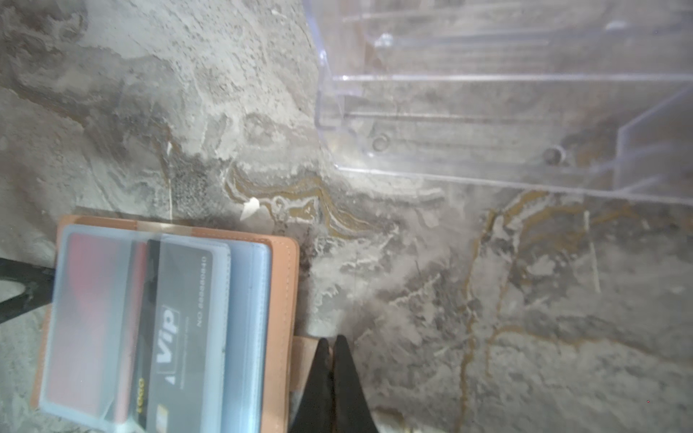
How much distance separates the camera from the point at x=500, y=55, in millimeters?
95
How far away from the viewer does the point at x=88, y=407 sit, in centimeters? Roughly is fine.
13
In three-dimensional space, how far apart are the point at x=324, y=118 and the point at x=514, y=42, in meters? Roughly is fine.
0.08
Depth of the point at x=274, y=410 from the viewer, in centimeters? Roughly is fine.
10
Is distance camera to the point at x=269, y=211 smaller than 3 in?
No
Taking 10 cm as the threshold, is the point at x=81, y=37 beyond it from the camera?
Yes
